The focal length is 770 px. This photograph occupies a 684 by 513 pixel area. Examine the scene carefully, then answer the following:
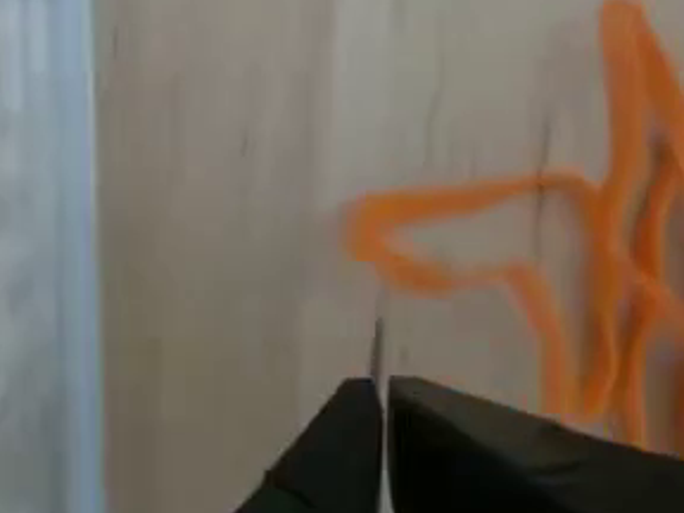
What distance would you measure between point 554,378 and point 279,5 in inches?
3.34

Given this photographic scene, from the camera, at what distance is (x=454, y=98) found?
0.143 metres

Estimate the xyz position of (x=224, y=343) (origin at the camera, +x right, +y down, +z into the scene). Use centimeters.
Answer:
(-2.0, 1.5, 13.0)

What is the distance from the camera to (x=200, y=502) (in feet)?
0.421

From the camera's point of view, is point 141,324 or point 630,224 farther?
point 630,224

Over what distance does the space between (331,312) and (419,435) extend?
5.0 cm

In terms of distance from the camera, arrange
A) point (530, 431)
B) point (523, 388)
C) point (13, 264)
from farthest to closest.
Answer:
point (523, 388), point (13, 264), point (530, 431)

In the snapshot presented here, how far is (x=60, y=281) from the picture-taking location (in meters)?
0.122

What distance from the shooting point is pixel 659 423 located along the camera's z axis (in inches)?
5.99

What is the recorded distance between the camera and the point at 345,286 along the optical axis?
0.136 metres

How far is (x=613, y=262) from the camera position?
151 mm

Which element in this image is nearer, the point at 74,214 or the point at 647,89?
the point at 74,214

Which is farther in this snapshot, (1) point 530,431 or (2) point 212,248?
(2) point 212,248

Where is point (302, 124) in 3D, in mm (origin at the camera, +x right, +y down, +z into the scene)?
(-7, -23, 135)

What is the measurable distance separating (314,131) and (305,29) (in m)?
0.018

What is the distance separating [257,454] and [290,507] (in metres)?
0.067

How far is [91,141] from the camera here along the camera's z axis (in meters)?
0.124

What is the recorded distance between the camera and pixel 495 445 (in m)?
0.079

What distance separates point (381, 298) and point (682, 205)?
0.065 m

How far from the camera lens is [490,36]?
0.476 feet

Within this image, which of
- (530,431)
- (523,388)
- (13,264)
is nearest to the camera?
(530,431)

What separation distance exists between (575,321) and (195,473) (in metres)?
0.076

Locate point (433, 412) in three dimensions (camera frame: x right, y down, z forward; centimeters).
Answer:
(1.1, 1.8, 9.0)
